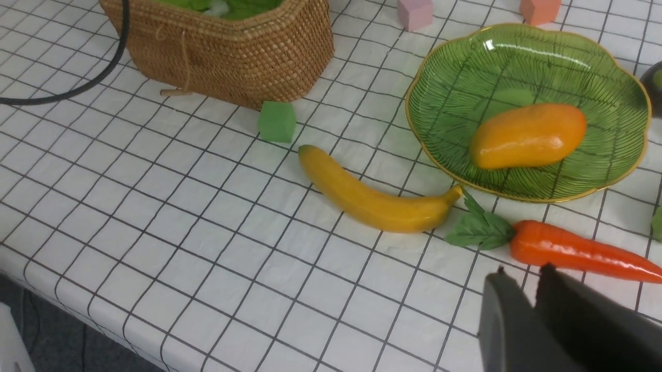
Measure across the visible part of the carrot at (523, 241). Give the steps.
Real size ≈ 15.9 cm
Edges: (460, 218), (628, 280)
Size in pixels = sqrt((628 - 460)^2 + (280 - 218)^2) = 179 px
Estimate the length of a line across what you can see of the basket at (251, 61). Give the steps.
Real size ≈ 26.5 cm
Edges: (130, 55), (332, 55)
Size in pixels = 332 - 130 = 202 px
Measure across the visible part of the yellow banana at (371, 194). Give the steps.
Real size ≈ 15.4 cm
Edges: (308, 177), (446, 214)
Size in pixels = sqrt((446 - 308)^2 + (214 - 177)^2) = 143 px
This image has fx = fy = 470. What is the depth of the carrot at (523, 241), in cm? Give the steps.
Depth = focal length * real size / size in pixels = 470 * 15.9 / 179 = 41.7 cm
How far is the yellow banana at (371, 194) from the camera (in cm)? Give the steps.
Depth = focal length * real size / size in pixels = 470 * 15.4 / 143 = 50.6 cm
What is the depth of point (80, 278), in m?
0.50
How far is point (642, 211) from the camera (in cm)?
47.2
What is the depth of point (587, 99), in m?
0.55
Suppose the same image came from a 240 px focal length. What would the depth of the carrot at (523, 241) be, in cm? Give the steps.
Depth = focal length * real size / size in pixels = 240 * 15.9 / 179 = 21.3 cm
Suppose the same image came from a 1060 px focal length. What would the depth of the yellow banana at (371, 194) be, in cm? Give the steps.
Depth = focal length * real size / size in pixels = 1060 * 15.4 / 143 = 114.2 cm
